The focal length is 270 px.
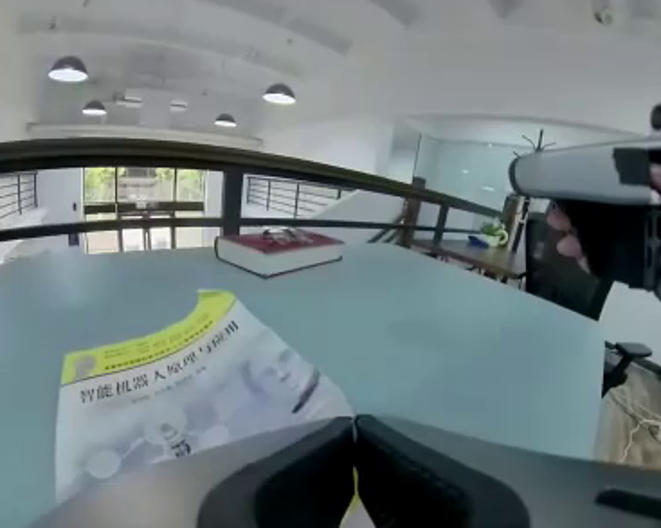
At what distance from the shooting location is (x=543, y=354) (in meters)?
0.341

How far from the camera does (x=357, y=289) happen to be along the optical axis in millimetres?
531

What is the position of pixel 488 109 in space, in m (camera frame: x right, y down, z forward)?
(2.061, -2.133, 3.047)

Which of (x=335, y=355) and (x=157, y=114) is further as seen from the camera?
(x=157, y=114)

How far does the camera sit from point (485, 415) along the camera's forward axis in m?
0.217

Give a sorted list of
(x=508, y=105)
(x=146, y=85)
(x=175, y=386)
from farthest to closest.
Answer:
(x=146, y=85) → (x=508, y=105) → (x=175, y=386)

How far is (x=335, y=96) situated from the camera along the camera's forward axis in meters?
4.954

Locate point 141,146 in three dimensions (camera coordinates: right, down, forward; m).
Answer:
(-0.523, -0.330, 0.653)

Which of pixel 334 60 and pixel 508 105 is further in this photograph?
pixel 334 60

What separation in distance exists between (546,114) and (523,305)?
3470 millimetres

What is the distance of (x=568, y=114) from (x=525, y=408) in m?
3.845

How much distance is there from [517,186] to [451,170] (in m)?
5.448

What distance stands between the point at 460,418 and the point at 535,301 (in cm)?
59.7

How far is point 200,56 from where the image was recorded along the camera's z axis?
14.853ft

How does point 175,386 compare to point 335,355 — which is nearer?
point 175,386

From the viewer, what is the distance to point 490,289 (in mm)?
668

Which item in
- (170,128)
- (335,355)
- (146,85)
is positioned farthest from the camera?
(170,128)

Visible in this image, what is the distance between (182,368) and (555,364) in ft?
1.602

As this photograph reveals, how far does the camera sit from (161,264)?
0.525 metres

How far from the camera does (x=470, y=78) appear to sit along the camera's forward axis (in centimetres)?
312.3

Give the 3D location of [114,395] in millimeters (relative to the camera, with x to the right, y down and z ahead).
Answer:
(-179, 102, 175)

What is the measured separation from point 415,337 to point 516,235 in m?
2.274

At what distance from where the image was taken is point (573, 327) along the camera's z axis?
467mm
